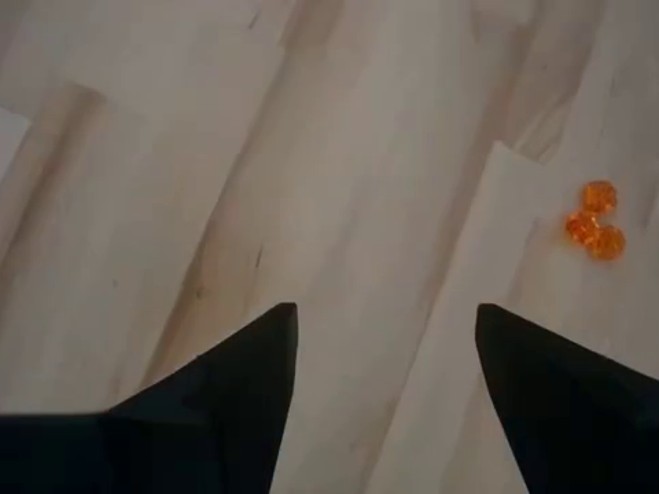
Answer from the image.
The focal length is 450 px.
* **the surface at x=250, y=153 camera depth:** 24.1 centimeters
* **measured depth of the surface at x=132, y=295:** 22.6 centimeters
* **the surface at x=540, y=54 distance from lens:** 28.8 centimeters
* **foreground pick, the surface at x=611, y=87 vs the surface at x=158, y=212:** The surface at x=158, y=212
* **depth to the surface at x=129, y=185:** 22.7 centimeters
